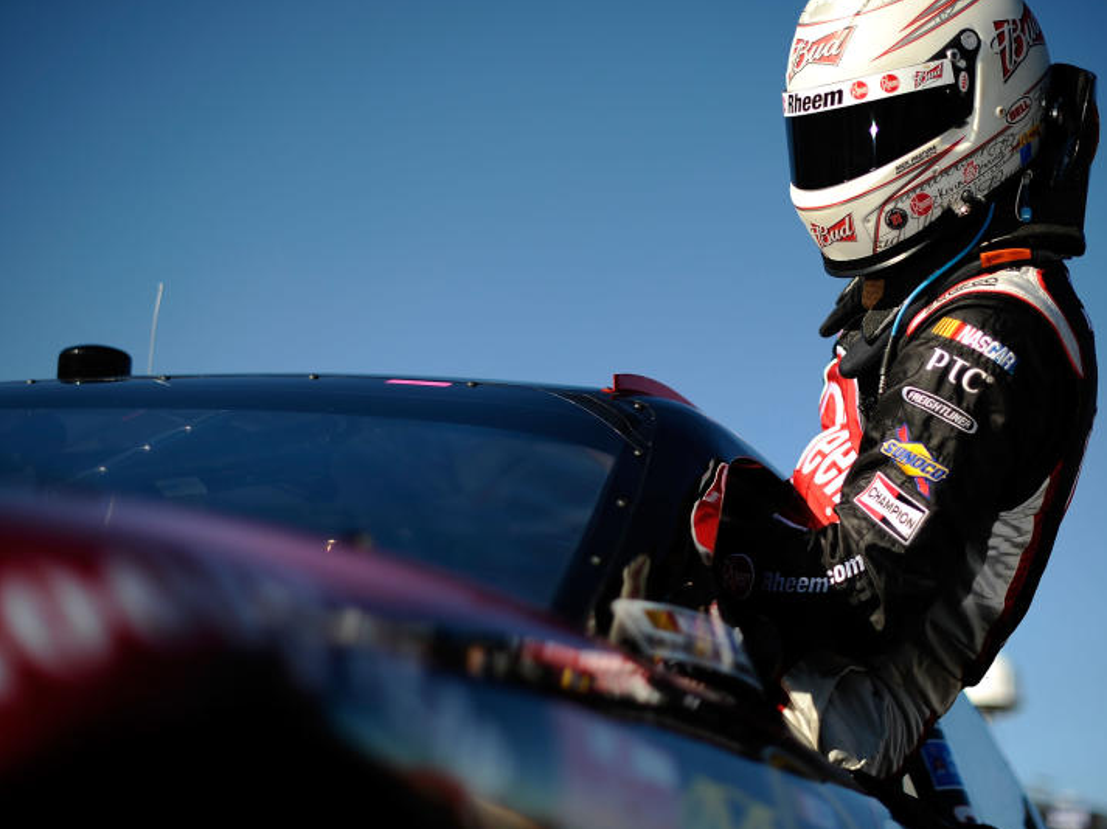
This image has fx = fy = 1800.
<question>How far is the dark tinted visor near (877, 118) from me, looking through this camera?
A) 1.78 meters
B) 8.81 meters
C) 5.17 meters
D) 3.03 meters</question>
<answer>A</answer>
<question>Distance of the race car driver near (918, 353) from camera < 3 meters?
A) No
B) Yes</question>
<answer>B</answer>
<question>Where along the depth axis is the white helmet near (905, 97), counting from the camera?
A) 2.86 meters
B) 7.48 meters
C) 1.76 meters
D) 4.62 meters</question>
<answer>C</answer>
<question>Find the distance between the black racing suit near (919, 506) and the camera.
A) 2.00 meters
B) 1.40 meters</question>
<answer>B</answer>
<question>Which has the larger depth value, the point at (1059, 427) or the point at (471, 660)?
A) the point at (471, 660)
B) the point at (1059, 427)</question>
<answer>B</answer>
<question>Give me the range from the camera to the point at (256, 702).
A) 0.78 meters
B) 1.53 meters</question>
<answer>A</answer>
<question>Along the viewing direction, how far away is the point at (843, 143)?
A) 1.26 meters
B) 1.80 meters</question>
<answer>B</answer>
